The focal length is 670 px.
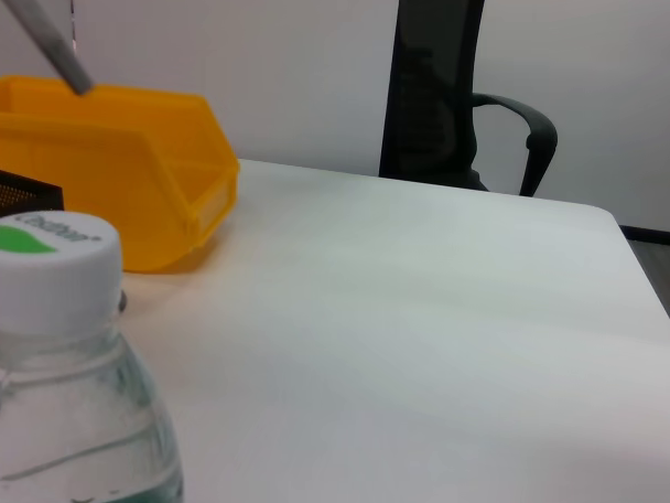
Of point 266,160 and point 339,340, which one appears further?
point 266,160

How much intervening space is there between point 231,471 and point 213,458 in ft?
0.045

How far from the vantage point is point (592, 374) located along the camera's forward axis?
0.453 metres

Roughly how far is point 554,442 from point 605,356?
0.388 feet

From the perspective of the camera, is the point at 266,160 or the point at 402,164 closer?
the point at 266,160

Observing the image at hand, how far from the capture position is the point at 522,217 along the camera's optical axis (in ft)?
2.397

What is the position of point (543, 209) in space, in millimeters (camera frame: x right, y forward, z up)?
(236, 765, 48)

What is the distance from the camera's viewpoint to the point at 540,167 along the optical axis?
1.544 metres

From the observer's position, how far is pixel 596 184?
2713mm

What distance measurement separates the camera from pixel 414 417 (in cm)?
39.3

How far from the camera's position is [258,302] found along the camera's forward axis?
50.6 centimetres

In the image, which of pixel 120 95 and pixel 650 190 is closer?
pixel 120 95

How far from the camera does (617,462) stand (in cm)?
37.4

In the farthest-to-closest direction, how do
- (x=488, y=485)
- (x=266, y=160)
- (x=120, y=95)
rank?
(x=266, y=160)
(x=120, y=95)
(x=488, y=485)

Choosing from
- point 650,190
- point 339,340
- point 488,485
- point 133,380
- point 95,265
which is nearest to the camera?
point 95,265

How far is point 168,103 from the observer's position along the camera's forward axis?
0.591 metres

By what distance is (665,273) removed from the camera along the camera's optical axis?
8.600 ft

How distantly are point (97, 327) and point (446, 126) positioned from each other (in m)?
1.758

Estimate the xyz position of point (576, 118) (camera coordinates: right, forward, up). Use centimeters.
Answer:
(92.9, 260.9, 51.1)

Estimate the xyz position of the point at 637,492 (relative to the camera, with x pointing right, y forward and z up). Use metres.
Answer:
(0.157, 0.353, -0.125)

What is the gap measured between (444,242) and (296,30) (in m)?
0.343

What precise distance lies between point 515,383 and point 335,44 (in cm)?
52.1

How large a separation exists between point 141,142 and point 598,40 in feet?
7.857
